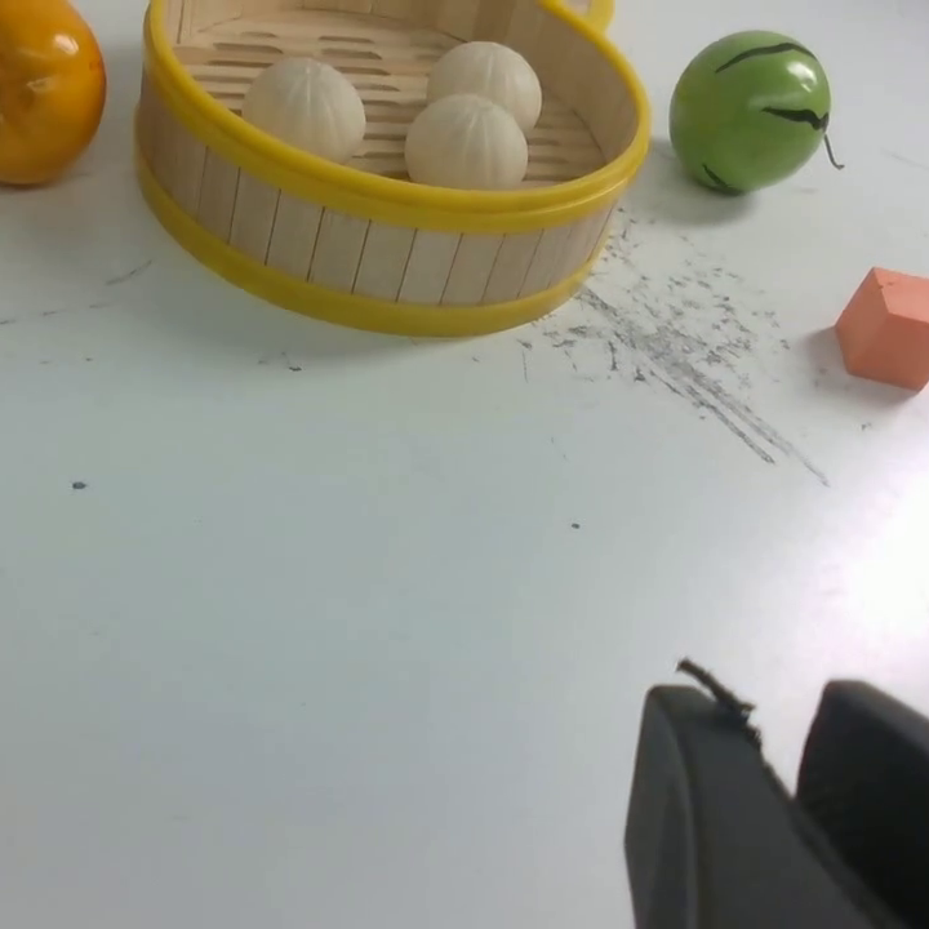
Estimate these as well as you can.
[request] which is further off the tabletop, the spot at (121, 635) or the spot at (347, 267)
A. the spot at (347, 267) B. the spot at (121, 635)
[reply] A
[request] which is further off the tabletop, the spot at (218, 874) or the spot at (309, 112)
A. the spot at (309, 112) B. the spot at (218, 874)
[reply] A
